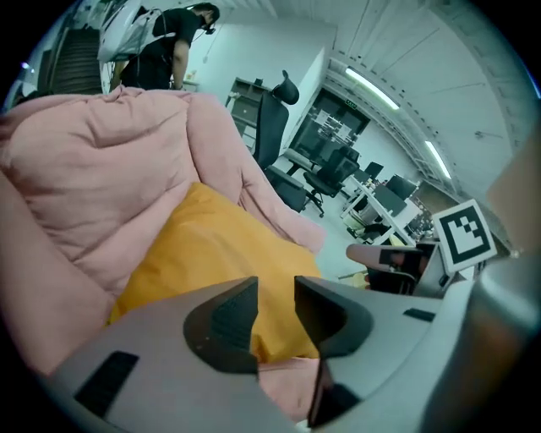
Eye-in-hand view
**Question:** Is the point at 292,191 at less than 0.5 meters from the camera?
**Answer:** no

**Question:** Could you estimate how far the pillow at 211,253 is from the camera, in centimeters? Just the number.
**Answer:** 18.0

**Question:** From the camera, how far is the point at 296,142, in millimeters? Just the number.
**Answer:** 3875

